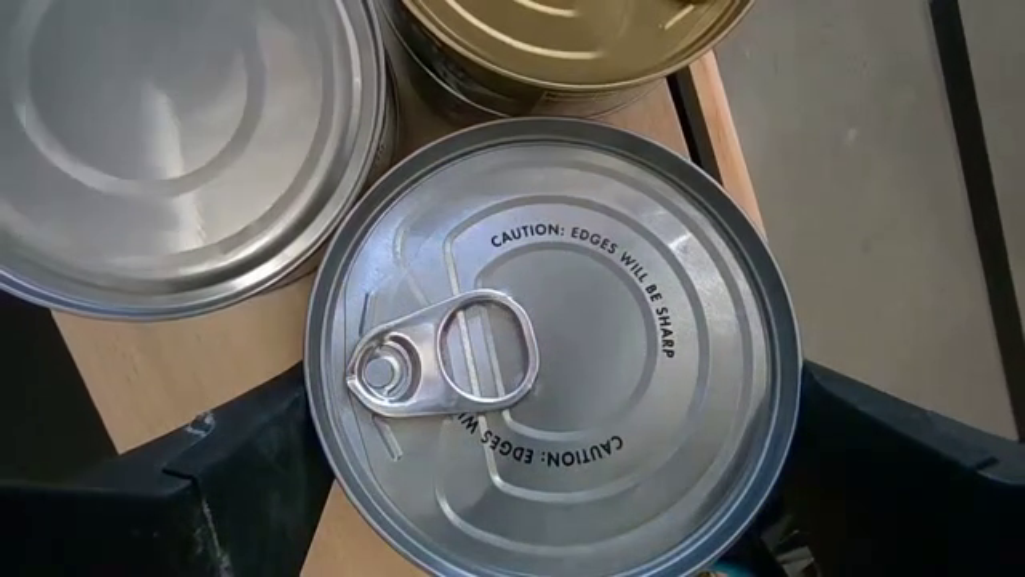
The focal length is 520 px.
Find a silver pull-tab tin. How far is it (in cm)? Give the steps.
Position in the image: (553, 343)
Endpoints: (306, 347), (798, 347)
Apparent size = 798 - 306 = 492 px
Physical size ≈ 8.3 cm
Depth = focal length · physical size / apparent size = 520 · 8.3 / 492 = 8.8 cm
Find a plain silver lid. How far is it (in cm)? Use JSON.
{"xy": [178, 135], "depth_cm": 8.9}
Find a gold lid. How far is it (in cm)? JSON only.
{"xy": [561, 40], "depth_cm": 9.6}
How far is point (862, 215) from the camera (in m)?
1.112
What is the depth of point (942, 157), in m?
1.126
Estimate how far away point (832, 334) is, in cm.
112.4
